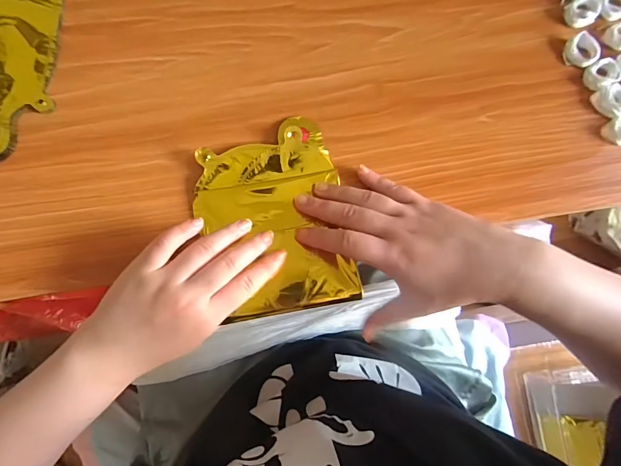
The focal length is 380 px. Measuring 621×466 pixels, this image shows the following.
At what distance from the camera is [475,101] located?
0.367 meters

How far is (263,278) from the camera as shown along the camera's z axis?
12.02 inches

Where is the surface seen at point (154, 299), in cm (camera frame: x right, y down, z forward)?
(-11.5, 4.9, 26.8)

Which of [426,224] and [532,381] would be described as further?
[532,381]

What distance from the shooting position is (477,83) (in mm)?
369

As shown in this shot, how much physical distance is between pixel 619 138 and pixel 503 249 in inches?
7.92

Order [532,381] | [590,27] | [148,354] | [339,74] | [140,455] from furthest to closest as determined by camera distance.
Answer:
[532,381] → [140,455] → [590,27] → [339,74] → [148,354]

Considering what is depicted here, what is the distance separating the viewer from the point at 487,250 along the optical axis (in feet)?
0.956

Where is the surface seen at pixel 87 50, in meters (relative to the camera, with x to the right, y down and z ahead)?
(-0.201, -0.165, 0.325)

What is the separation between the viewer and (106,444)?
0.523 metres

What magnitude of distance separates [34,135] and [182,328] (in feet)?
0.703

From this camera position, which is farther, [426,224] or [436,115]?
[436,115]

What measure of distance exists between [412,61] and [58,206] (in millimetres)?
342

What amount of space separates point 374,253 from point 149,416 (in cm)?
40.2

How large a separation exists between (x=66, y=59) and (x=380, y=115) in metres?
0.288

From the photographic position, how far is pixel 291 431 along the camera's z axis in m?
0.322

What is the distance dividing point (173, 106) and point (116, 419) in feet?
1.503

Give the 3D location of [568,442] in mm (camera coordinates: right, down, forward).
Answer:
(420, 343, 648)

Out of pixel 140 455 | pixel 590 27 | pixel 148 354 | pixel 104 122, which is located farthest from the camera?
pixel 140 455

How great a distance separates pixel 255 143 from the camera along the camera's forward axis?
0.333m

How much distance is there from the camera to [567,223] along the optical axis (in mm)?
1259

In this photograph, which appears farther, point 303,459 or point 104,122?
point 104,122

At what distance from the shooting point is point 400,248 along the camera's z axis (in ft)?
0.976
